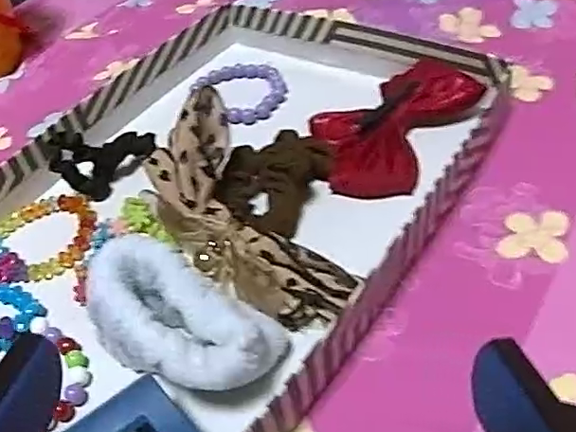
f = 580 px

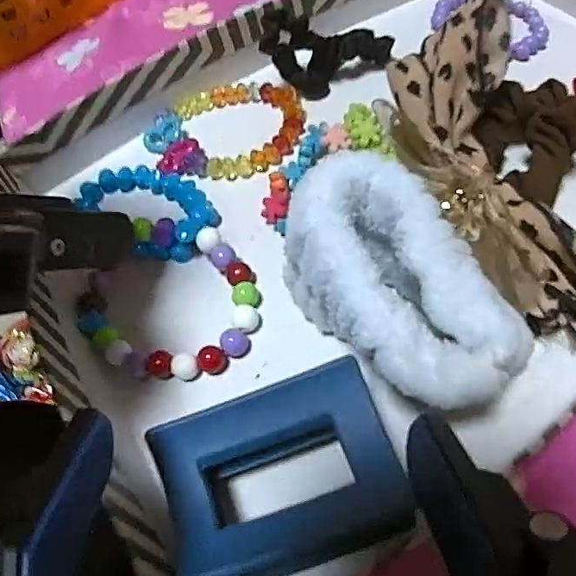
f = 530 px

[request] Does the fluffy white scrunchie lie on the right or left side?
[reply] right
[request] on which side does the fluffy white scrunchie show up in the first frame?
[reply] left
